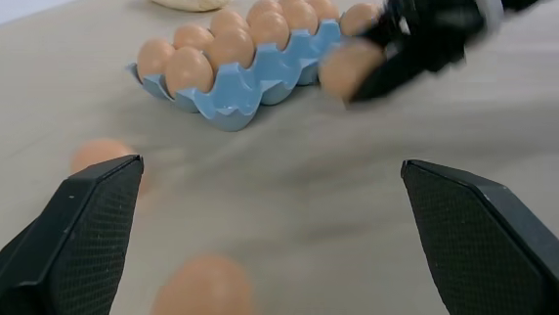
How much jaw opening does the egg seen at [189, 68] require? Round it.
Approximately 4 cm.

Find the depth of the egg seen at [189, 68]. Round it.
30 cm.

